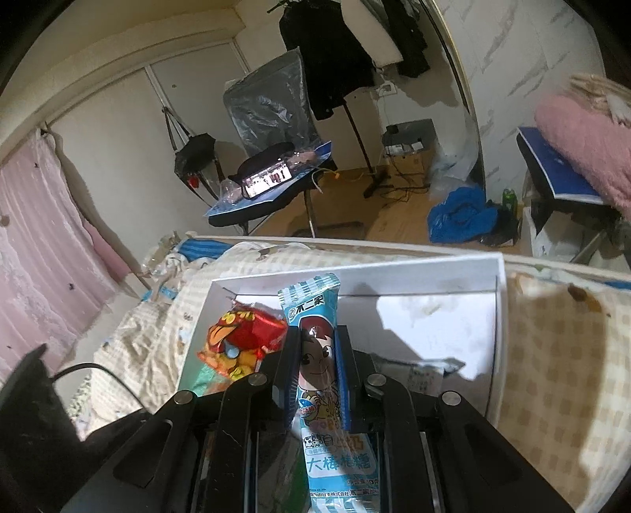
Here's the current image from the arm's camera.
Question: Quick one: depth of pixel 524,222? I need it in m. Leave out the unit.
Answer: 0.587

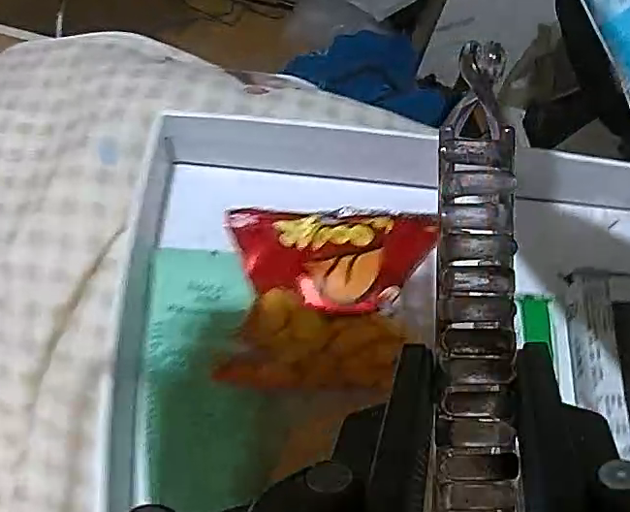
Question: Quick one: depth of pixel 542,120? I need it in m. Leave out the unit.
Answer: 0.947

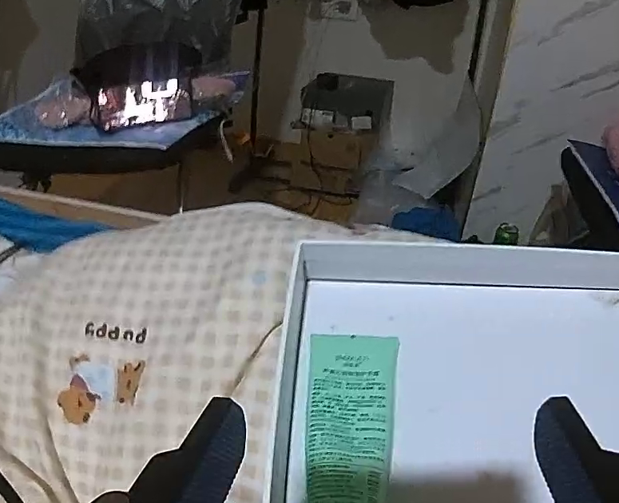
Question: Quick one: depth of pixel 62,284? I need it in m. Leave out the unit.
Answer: 0.348

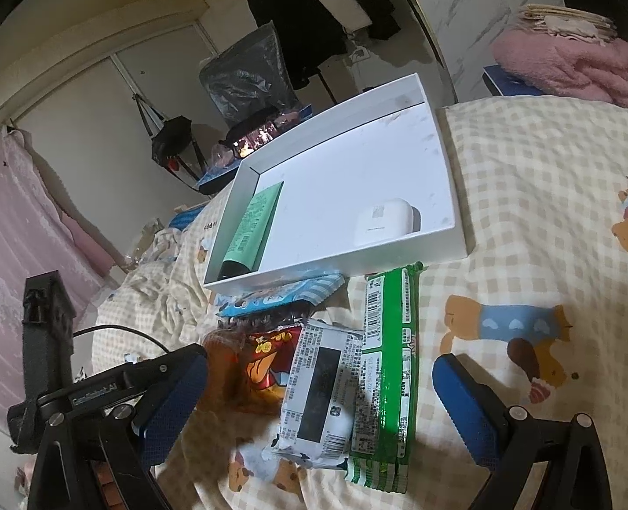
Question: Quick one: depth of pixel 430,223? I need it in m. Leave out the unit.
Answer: 0.176

